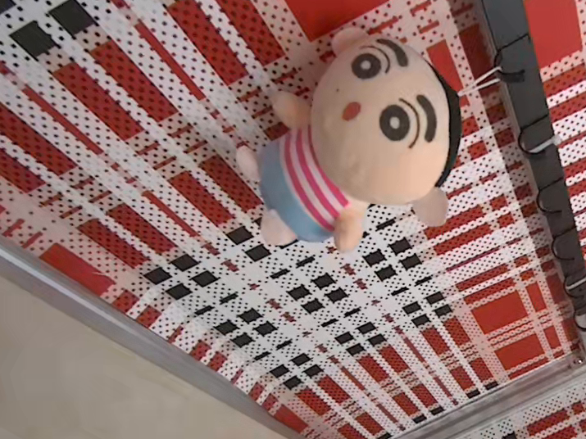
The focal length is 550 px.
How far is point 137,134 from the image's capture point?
53.8 centimetres

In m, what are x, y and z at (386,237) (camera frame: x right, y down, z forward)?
(0.108, 0.019, 0.632)

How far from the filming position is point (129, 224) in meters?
0.605

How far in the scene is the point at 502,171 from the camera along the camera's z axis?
22.43 inches

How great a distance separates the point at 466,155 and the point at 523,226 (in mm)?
135

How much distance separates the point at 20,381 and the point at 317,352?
36.6cm

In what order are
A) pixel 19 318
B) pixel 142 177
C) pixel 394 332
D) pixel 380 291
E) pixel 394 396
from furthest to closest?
pixel 394 396 → pixel 394 332 → pixel 380 291 → pixel 142 177 → pixel 19 318

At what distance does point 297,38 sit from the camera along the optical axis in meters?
0.479

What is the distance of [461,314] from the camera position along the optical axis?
728 millimetres

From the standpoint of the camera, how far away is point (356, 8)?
461 mm

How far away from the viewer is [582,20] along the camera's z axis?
18.05 inches

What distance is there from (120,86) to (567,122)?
1.308 ft

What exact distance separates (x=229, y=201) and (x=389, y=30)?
0.222 m

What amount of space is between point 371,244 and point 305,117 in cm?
21.2

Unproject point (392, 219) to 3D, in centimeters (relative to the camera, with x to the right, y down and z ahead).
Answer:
(11.1, 0.0, 61.4)

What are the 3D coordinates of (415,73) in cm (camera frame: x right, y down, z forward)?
(9.0, -9.8, 40.6)

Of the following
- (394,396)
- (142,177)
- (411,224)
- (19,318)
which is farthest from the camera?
(394,396)

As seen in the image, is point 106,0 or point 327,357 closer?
point 106,0

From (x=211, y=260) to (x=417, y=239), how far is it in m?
0.226

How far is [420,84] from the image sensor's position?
0.402 metres

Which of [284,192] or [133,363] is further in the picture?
[133,363]

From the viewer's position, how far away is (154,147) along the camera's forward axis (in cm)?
54.7

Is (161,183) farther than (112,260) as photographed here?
No
